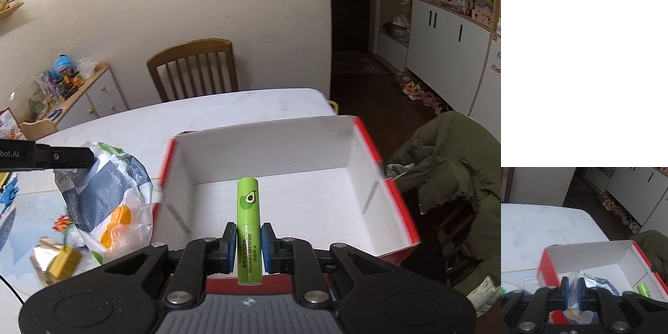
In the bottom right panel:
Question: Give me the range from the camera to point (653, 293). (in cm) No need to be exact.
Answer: 41 centimetres

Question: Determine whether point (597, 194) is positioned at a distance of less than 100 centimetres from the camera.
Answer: no

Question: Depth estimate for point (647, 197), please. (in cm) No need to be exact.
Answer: 200 centimetres

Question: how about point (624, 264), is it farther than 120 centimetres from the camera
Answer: no

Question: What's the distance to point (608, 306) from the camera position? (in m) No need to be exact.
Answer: 0.08 metres

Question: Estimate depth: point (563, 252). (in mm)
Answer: 353 millimetres

